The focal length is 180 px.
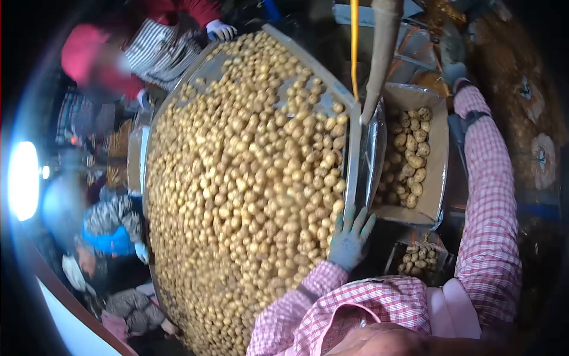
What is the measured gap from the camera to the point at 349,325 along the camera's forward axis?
0.201m

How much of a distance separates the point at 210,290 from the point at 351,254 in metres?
0.594

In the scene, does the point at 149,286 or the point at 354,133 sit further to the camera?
the point at 149,286

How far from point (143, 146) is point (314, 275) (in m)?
1.086

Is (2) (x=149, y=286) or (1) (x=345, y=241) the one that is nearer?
(1) (x=345, y=241)

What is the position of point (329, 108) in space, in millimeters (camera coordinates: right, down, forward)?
(113, -261, 544)

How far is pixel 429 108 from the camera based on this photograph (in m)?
0.505

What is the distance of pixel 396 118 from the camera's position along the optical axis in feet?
1.898

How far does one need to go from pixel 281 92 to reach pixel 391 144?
452 millimetres

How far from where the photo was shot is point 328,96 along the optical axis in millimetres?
541

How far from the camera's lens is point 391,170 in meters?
0.618

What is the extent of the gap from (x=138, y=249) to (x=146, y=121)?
3.335ft

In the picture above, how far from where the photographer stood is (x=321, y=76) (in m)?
0.504

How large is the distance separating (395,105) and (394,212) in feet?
1.329

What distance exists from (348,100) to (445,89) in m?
0.497

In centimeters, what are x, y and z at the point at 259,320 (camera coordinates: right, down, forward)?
(-7.7, 29.0, 31.9)

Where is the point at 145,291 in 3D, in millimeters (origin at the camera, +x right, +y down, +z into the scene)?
(-1094, 752, 824)

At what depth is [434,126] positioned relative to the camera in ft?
1.611

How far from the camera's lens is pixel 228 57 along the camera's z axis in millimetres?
647

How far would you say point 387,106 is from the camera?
1.755ft
